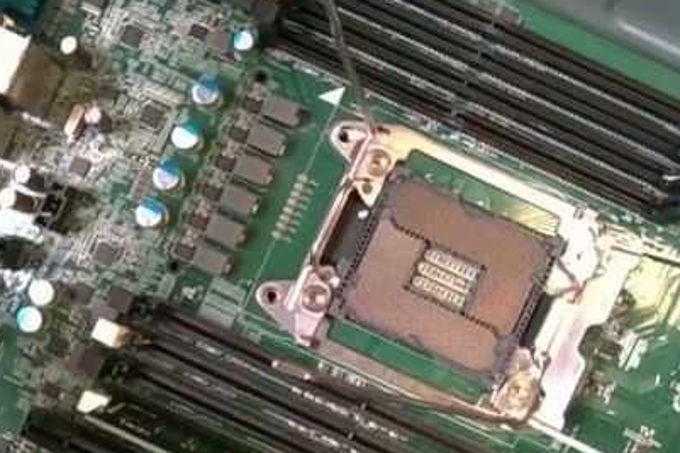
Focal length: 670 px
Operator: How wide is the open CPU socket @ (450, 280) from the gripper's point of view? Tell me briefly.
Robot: 8.6 centimeters or so.
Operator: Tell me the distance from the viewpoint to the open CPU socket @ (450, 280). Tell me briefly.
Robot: Close to 21.2 centimeters.
